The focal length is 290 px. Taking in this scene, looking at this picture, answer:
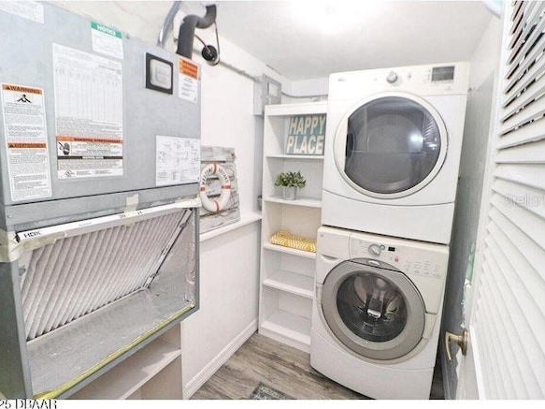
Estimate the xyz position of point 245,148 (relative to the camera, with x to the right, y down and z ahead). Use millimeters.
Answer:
(-210, -435, 2230)

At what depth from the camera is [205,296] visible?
193 centimetres

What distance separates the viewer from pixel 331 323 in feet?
6.20

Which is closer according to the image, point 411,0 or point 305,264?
point 411,0

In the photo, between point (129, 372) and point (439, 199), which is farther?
point (439, 199)

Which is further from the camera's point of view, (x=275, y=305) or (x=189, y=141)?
(x=275, y=305)

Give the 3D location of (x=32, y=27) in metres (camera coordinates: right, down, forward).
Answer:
(-0.54, -0.40, 0.65)

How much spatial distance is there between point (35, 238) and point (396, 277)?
1.64 m

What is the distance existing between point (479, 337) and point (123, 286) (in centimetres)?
123

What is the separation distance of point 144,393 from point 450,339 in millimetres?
1541

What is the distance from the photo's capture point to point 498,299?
0.58 metres

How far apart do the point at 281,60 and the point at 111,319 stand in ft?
6.70

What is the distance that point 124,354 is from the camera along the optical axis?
38.3 inches

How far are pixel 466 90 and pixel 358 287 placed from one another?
4.20 feet

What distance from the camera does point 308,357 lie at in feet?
7.45

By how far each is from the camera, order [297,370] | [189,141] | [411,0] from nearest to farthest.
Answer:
[189,141] → [411,0] → [297,370]

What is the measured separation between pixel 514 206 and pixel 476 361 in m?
0.40

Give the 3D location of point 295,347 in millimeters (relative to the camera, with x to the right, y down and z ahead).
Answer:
(191, 1174, 2366)

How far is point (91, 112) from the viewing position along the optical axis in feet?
2.56

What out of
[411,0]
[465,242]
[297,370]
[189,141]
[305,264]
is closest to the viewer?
[189,141]

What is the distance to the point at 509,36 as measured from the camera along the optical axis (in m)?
0.69

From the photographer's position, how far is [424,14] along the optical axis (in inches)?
58.7

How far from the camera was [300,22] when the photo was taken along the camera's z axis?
1626mm
